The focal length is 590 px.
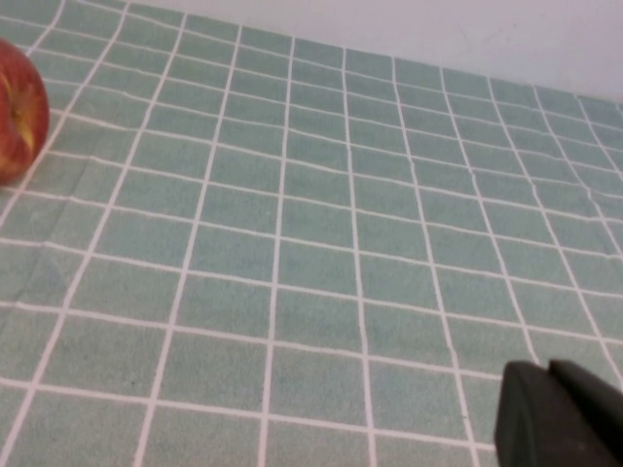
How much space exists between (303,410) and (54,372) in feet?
0.380

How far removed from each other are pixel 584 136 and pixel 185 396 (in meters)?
0.456

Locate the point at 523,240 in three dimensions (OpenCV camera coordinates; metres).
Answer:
(0.154, 0.000, 0.415)

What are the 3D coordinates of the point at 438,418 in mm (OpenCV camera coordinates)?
(68, 91, 300)

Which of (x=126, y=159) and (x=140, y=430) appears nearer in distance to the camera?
(x=140, y=430)

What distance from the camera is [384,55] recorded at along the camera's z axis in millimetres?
573

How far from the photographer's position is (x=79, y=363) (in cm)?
27.5

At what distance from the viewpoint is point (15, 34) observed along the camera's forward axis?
0.449 metres

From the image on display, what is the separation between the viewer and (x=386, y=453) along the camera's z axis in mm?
281

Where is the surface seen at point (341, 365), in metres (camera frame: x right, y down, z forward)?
(0.020, 0.065, 0.307)

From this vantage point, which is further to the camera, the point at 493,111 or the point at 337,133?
the point at 493,111

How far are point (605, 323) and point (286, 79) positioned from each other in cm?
30.6

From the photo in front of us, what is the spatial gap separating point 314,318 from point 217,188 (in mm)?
113

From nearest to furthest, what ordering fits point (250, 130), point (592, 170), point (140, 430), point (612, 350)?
point (140, 430) → point (612, 350) → point (250, 130) → point (592, 170)

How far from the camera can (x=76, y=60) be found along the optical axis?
1.460 ft

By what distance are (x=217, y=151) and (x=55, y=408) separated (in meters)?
0.206

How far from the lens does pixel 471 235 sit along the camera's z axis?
40.5 centimetres

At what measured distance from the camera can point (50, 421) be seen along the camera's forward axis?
254 mm

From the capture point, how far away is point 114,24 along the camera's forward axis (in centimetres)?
49.3

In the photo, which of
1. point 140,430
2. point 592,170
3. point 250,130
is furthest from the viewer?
point 592,170

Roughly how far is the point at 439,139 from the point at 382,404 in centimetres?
26.4

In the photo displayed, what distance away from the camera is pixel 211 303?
314mm

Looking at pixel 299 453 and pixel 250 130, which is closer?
pixel 299 453
